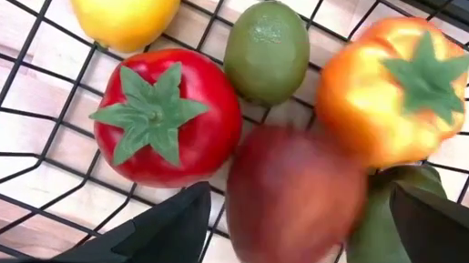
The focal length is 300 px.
Taking image rows numbered from the top, is the row of the blurred red apple minus the row of the red tomato at (163,113) positive or negative?
positive
A puck slides from the red tomato at (163,113) horizontally toward the right border of the image. Will it go over the image's central vertical line?
yes
Which word, right or left, makes 'the orange pepper at (396,89) is not to the ___ of the gripper' false from the camera's view?
right
If a crop mistakenly cut the orange pepper at (396,89) out of the photo, which half was kept, right or left?
left
If a cover slid in from the right edge of the image, would the blurred red apple be hidden after or before the red tomato at (163,113)?
before
